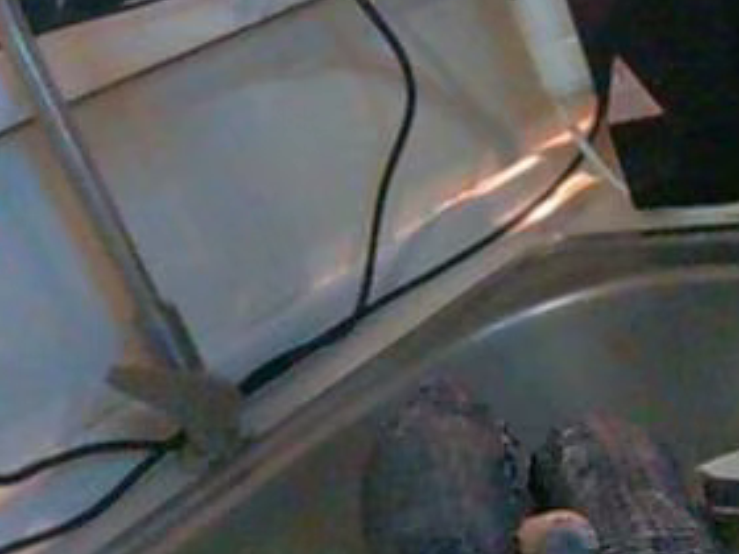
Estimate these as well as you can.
> which is deeper pixel (510, 251) or pixel (1, 302)
pixel (510, 251)
> which is deeper pixel (449, 93) or pixel (579, 307)
pixel (449, 93)
> Let me check the distance from pixel (658, 143) to pixel (1, 302). Use centimetres.
38.1
> How far is pixel (581, 72) from where the picture was taken? Use centimetres.
66.4
> I want to know how far pixel (170, 193) is from the camera. Use centimetres.
62.2
> What depth does the camera see pixel (658, 143) at? Use centimetres.
63.9
